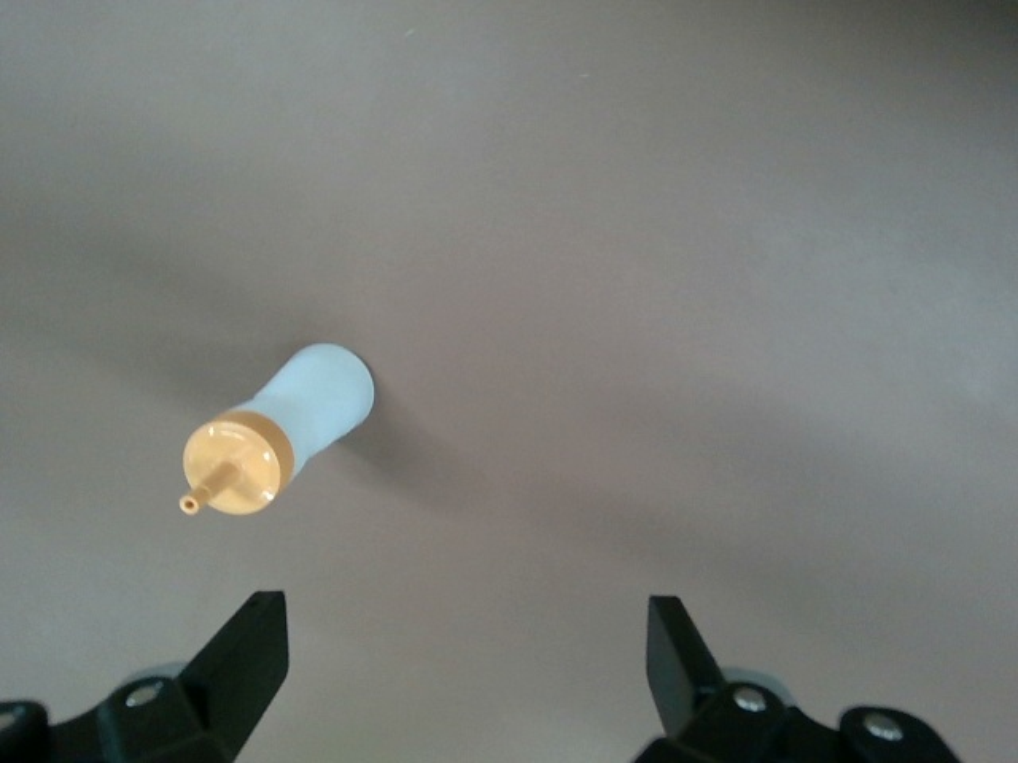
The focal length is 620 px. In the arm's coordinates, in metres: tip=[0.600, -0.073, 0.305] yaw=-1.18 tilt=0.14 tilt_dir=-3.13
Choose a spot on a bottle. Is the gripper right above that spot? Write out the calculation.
Bottle: pixel (256, 445)
Going straight down, the gripper lands at: (515, 366)
Error right in the image ≈ -0.126 m
Error up in the image ≈ -0.007 m
Image right, in the arm's axes = (cos(yaw), sin(yaw)) = (cos(-1.18), sin(-1.18)) = (0.381, -0.925)
Image up, in the arm's axes = (-sin(yaw), cos(yaw)) = (0.925, 0.381)
Move = error right × image right + error up × image up = -0.126 × (0.381, -0.925) + (-0.007) × (0.925, 0.381) = (-0.054, 0.114) m
New position = tip + move = (0.600, -0.073) + (-0.054, 0.114) = (0.546, 0.041) m
Distance to move = √((-0.054)² + 0.114²) = 0.126 m
Lined up (within 0.02 m)? 0.126 ≥ 0.02, so no
